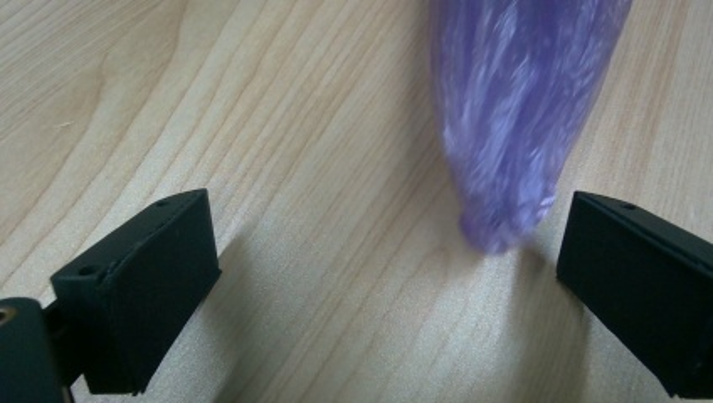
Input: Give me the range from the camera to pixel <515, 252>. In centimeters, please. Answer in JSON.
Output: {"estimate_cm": 10}
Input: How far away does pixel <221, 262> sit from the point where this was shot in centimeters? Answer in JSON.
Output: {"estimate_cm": 10}
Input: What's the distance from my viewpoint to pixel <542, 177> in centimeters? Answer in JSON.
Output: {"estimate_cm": 10}
